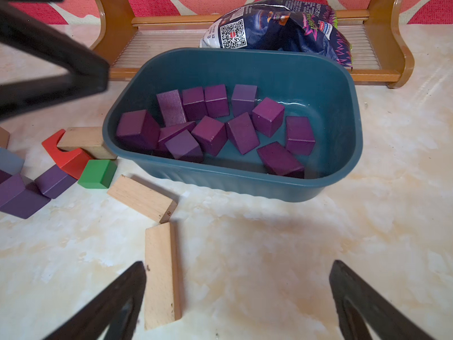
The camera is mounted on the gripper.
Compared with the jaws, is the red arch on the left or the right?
Left for the red arch.

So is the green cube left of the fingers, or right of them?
Left, as far as I can tell.

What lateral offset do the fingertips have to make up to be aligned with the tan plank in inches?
Around 2.5 inches to the left.

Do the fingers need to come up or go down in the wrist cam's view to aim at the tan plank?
Down, in the camera frame.

